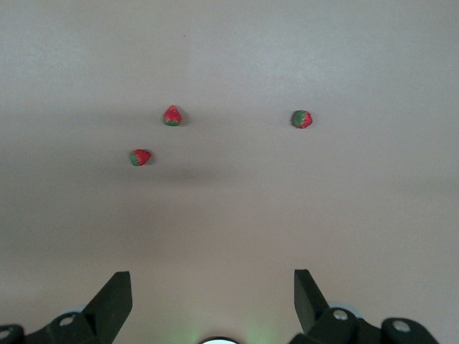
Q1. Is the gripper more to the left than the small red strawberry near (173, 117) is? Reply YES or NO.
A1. NO

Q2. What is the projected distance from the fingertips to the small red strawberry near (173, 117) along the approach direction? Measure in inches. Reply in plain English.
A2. Measured along the approach axis, the fingertips are short of the small red strawberry near (173, 117) by 13.8 in.

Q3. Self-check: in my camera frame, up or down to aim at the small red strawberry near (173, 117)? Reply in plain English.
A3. From the wrist cam's viewpoint, getting the tool on the small red strawberry near (173, 117) means going up.

